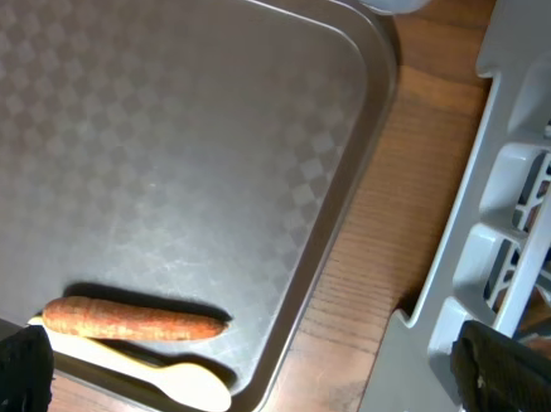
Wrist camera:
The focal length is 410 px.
the brown tray at (112, 134) target offset from fingertips (inches; use signs: + is right and up and forward): -3.5, +0.1, +7.8
left or right from the jaws to the carrot at (81, 316): left
the carrot at (81, 316) forward separation from fingertips along the gripper's pointing direction (inches): 5.8
